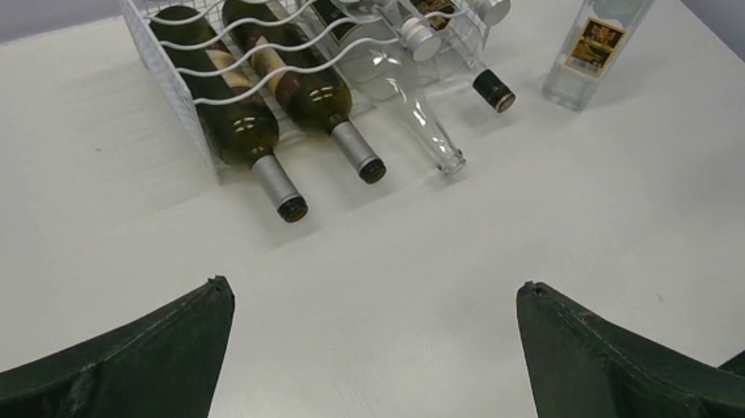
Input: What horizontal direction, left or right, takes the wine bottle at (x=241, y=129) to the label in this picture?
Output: right
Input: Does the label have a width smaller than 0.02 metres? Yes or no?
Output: no
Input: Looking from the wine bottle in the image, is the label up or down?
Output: up
